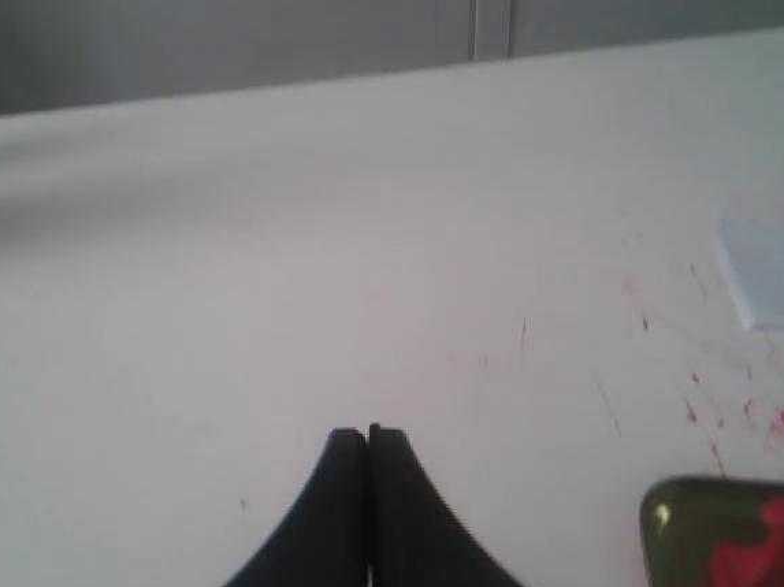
- the paper seen at <755, 253> approach-axis distance ahead of gripper: 30 centimetres
- L/R offset from the fingertips to the paper seen at <755, 253>: Right 24 centimetres
